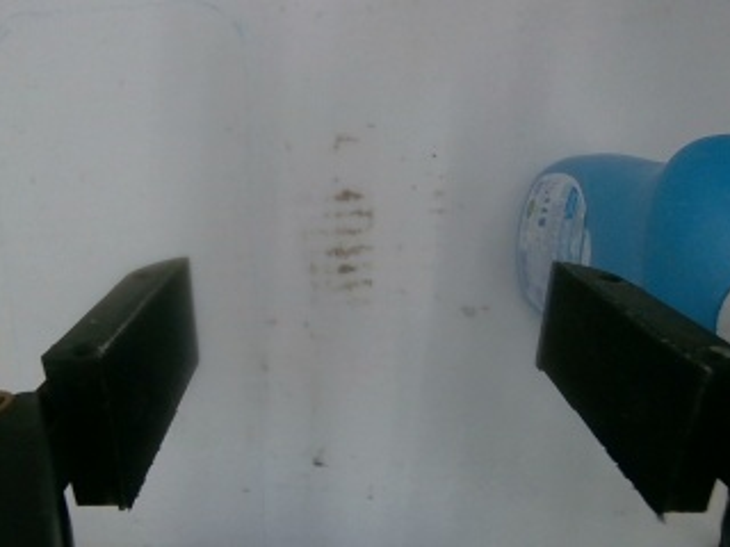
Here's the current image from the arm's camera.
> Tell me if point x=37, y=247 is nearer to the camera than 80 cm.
Yes
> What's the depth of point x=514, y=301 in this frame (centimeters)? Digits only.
31.0
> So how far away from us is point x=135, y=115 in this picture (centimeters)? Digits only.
30.1
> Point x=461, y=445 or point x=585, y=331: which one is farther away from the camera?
point x=461, y=445
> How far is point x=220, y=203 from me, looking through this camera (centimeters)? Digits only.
30.8
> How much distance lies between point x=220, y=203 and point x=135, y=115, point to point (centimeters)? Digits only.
7.8
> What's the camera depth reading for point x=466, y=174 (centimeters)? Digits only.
29.9
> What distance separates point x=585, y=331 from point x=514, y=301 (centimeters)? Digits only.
22.1
